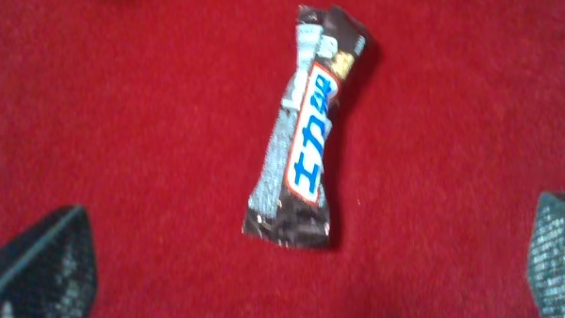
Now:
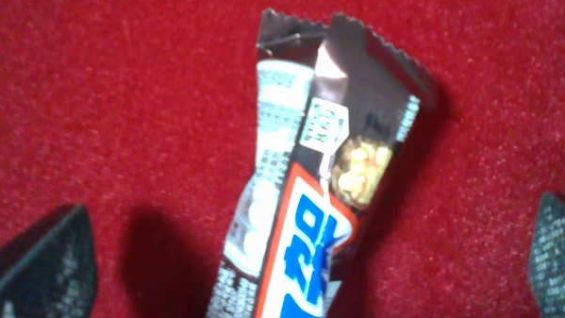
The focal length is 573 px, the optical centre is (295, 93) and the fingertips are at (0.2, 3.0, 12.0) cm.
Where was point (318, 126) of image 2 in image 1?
[324, 46]
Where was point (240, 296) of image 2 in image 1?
[290, 119]
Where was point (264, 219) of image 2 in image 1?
[301, 85]
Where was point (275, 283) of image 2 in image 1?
[305, 110]
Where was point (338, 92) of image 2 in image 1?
[332, 34]
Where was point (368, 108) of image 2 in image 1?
[344, 40]
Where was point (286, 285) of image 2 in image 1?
[311, 111]
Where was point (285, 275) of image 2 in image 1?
[310, 107]
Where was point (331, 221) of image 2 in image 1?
[330, 84]
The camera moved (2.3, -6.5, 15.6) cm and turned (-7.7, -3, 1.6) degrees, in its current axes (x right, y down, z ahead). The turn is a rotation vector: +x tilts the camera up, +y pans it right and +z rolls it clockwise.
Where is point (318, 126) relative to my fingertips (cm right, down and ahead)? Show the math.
Same point in image 1: (324, 46)
Lens distortion: small
With the camera's turn undone = (324, 46) rotated by (7.7, 3, -1.6) degrees = (353, -34)
Shift in y = -34 - 126 = -160 px
Pixels from centre = -34 - 93 = -127 px
Depth = (focal length · move down - pixels from centre · move ahead) / shift = (573 · (-6.5) - (-127) · 15.6) / (-160) = (-3724.5 - (-1981.2)) / (-160) = -1743.3 / (-160) = 10.9 cm
Right of the camera = (x - centre x) · depth / focal length = (318 - 295) · 10.9 / 573 = 0.4 cm
Down from the camera = (y - centre y) · depth / focal length = (126 - 93) · 10.9 / 573 = 0.6 cm
From the fingertips = (right, down, depth) - fingertips = (0.4, 0.6, 10.9) - (0.2, 3.0, 12.0) = (0.2, -2.4, -1.1) cm
Would the fingertips close on that exact spot? no
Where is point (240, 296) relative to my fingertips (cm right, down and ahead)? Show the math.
Same point in image 1: (290, 119)
Lens distortion: small
With the camera's turn undone = (290, 119) rotated by (7.7, 3, -1.6) degrees = (320, 42)
Shift in y = 42 - 296 = -254 px
Pixels from centre = 42 - 93 = -51 px
Depth = (focal length · move down - pixels from centre · move ahead) / shift = (573 · (-6.5) - (-51) · 15.6) / (-254) = (-3724.5 - (-795.6)) / (-254) = -2928.9 / (-254) = 11.5 cm
Right of the camera = (x - centre x) · depth / focal length = (240 - 295) · 11.5 / 573 = -1.1 cm
Down from the camera = (y - centre y) · depth / focal length = (296 - 93) · 11.5 / 573 = 4.1 cm
From the fingertips = (right, down, depth) - fingertips = (-1.1, 4.1, 11.5) - (0.2, 3.0, 12.0) = (-1.3, 1.1, -0.5) cm
Would the fingertips close on that exact spot? yes
